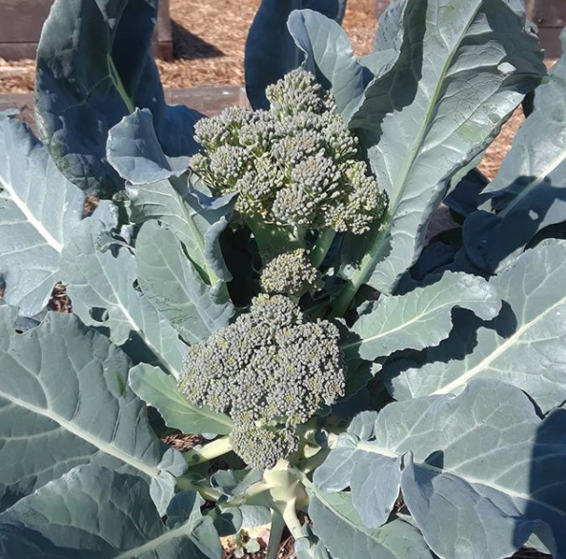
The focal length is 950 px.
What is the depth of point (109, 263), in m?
0.717
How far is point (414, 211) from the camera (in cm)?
65.3
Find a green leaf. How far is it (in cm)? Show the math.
Position in the image: (116, 292)
Edges: (76, 228), (175, 376)
Span in pixels = √((175 − 76)² + (376 − 228)²) = 178 px
Physical span ≈ 13.7 cm
Distance = focal length × physical span / span in pixels = 950 × 13.7 / 178 = 73.1 cm
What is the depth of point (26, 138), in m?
0.774
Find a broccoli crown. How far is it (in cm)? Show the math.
Position in the image: (291, 161)
Edges: (203, 119), (384, 207)
Span in pixels = √((384 − 203)² + (207 − 119)²) = 201 px
Physical span ≈ 13.4 cm
Distance = focal length × physical span / span in pixels = 950 × 13.4 / 201 = 63.3 cm
